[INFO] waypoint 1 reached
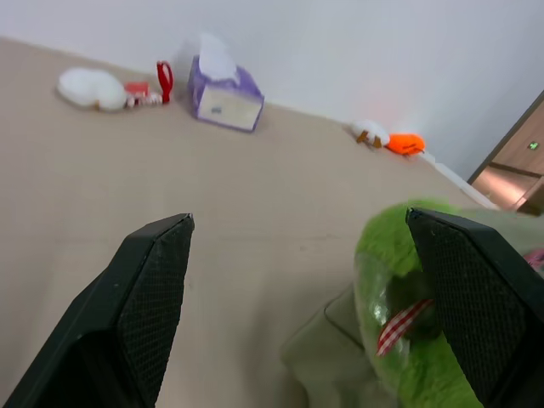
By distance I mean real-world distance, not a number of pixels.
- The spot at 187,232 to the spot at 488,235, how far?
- about 3.1 inches
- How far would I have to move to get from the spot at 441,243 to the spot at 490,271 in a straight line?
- about 0.8 inches
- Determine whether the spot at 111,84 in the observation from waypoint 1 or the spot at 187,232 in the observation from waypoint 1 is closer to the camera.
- the spot at 187,232 in the observation from waypoint 1
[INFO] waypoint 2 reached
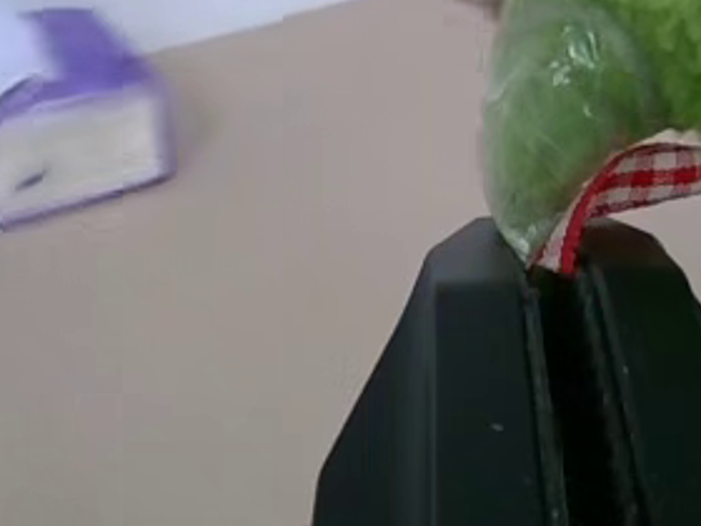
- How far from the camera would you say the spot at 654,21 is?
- about 3.1 inches
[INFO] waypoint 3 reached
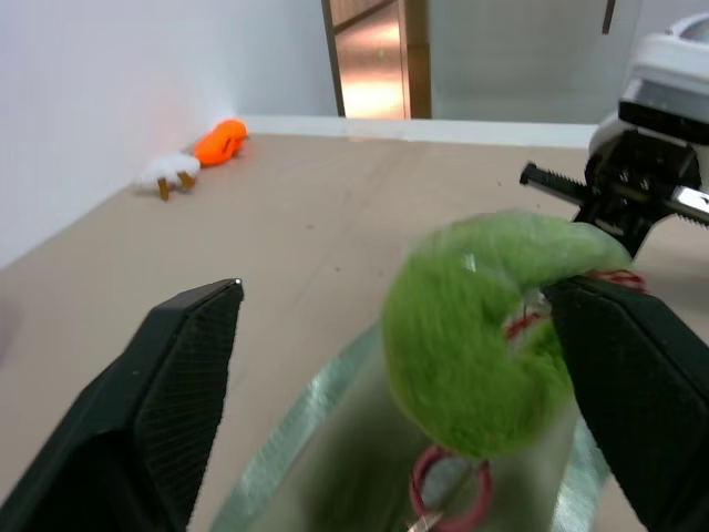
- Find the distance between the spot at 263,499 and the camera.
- about 9.5 inches
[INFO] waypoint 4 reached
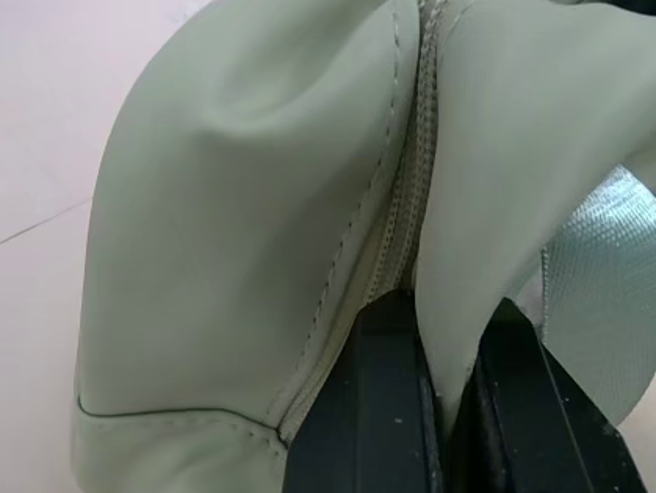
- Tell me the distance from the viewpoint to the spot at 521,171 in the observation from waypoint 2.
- about 3.4 inches
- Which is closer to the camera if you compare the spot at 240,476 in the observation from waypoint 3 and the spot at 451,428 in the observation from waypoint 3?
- the spot at 451,428 in the observation from waypoint 3
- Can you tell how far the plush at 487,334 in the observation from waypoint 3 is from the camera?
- about 4.0 inches
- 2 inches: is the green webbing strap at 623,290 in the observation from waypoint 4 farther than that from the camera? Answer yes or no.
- yes
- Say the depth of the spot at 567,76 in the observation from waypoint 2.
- about 3.3 inches
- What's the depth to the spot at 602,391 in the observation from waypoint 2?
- about 2.7 inches
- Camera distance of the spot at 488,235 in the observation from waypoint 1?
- about 2.9 inches
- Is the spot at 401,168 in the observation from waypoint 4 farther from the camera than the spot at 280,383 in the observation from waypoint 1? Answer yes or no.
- no
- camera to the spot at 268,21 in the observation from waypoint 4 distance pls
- about 3.9 inches
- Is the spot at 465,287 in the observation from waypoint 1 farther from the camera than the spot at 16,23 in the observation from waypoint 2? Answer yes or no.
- no
